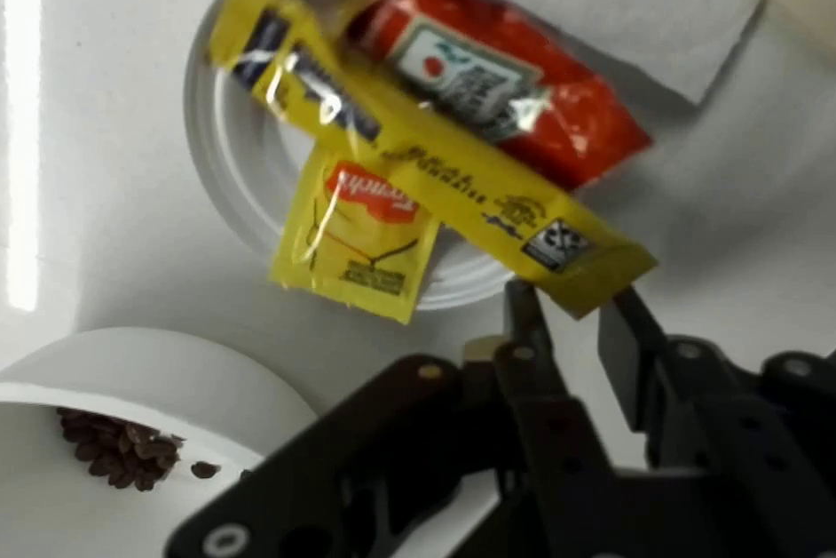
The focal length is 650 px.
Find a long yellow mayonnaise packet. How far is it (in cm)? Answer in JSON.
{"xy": [334, 97], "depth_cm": 12.8}
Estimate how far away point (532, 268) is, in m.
0.14
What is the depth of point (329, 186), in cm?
15.5
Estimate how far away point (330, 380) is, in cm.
21.8
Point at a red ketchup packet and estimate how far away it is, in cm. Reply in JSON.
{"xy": [456, 41], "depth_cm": 13.0}
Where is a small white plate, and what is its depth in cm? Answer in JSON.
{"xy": [251, 150], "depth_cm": 17.0}
